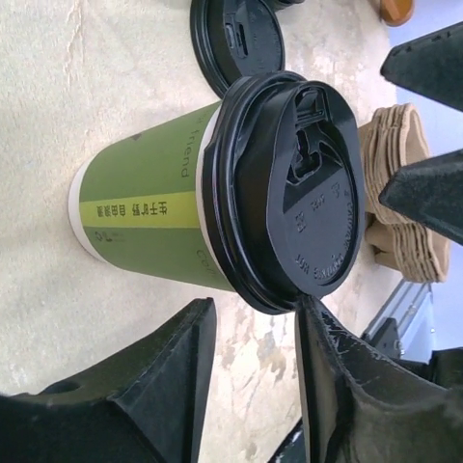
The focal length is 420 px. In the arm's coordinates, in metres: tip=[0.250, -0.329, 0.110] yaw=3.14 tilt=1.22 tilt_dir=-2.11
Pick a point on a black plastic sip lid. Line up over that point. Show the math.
Black plastic sip lid: at (233, 24)
Where the gripper would land: (256, 305)
Offset right in the picture: about 0.074 m (as if seen from straight overhead; perspective puts the point's pixel left of the landing spot)
Offset up in the picture: about 0.176 m
Picture right, in the arm's axes = (cos(yaw), sin(yaw)) = (cos(3.14), sin(3.14)) = (-1.000, 0.002)
Picture up, in the arm's axes = (-sin(yaw), cos(yaw)) = (-0.002, -1.000)
Move = offset right * picture right + offset up * picture up = 0.074 * (-1.000, 0.002) + 0.176 * (-0.002, -1.000) = (-0.074, -0.176) m
New position = tip + move = (0.250, -0.329) + (-0.074, -0.176) = (0.176, -0.505) m
Distance to move = sqrt((-0.074)^2 + (-0.176)^2) = 0.191 m
Lined up to begin with (within 0.02 m)? 0.191 >= 0.02, so no
